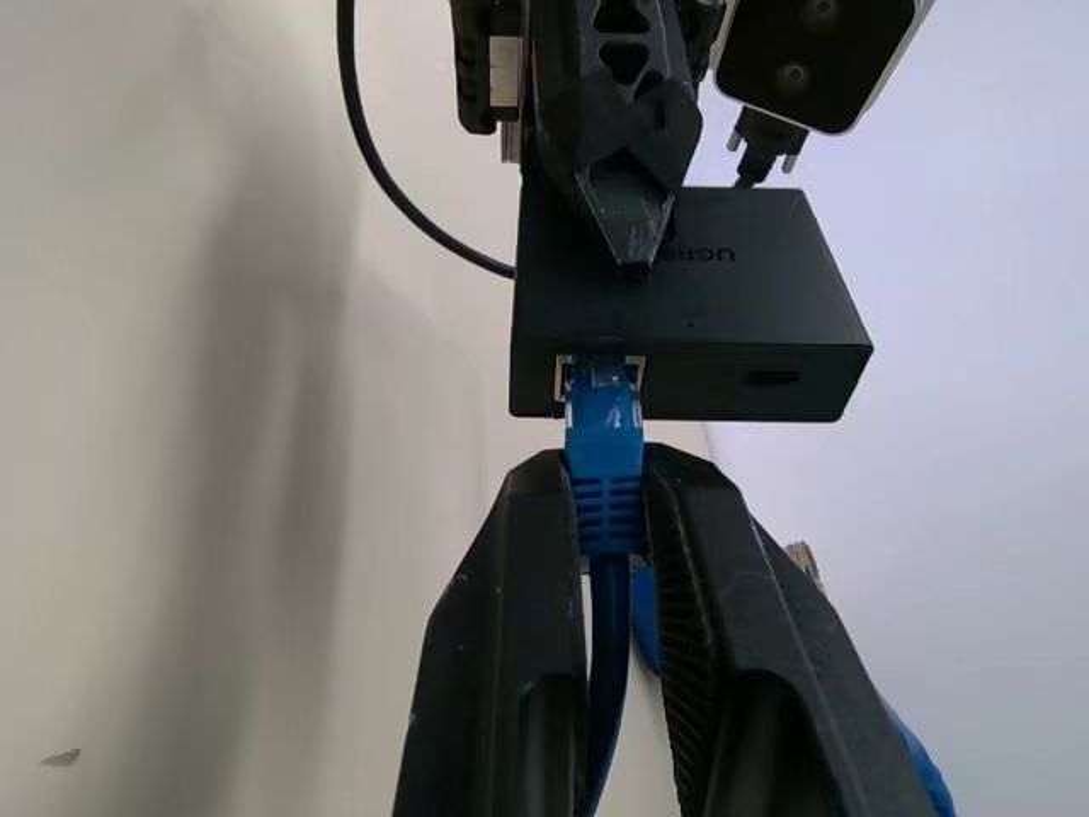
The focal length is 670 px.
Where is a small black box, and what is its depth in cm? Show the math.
Position in the image: (742, 322)
Edges: (515, 296), (856, 312)
Size in the image = √((856 − 515)² + (312 − 296)²) = 341 px
Actual size ≈ 5.6 cm
Distance = focal length × actual size ÷ size in the image = 670 × 5.6 ÷ 341 = 11.0 cm
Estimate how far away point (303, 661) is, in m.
0.196
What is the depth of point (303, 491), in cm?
22.5
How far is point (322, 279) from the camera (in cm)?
28.3
